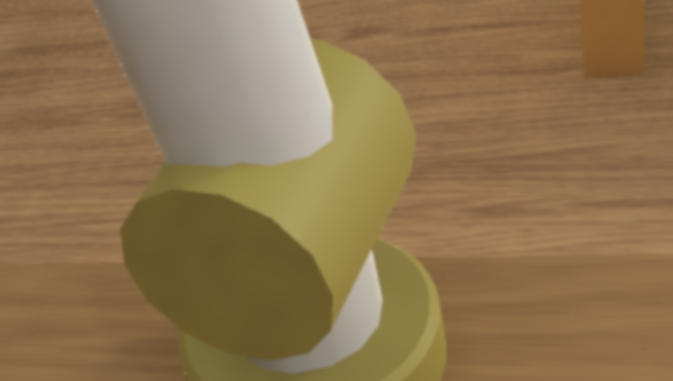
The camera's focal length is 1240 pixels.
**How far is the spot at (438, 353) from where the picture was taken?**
about 562 mm

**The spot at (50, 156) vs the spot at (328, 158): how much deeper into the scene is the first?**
about 1502 mm

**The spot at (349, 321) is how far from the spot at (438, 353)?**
about 50 mm

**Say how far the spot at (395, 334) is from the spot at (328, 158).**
about 103 mm

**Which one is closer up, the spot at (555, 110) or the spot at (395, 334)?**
the spot at (395, 334)

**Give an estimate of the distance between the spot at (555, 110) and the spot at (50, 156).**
about 799 mm

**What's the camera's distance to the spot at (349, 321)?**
about 538 mm

